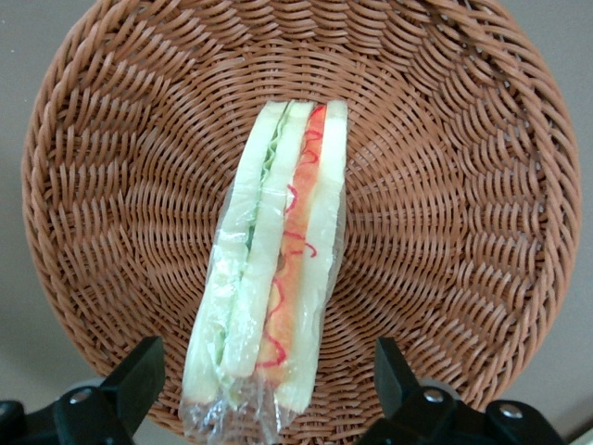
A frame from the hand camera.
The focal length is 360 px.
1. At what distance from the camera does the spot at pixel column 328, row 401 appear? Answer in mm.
~239 mm
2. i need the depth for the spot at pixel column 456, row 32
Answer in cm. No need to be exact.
~16 cm
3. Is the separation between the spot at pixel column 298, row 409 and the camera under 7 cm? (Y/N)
N
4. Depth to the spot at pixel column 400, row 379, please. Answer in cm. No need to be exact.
~12 cm
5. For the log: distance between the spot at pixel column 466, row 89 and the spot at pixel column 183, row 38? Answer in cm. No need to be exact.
~15 cm
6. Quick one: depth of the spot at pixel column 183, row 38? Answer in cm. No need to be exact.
~19 cm
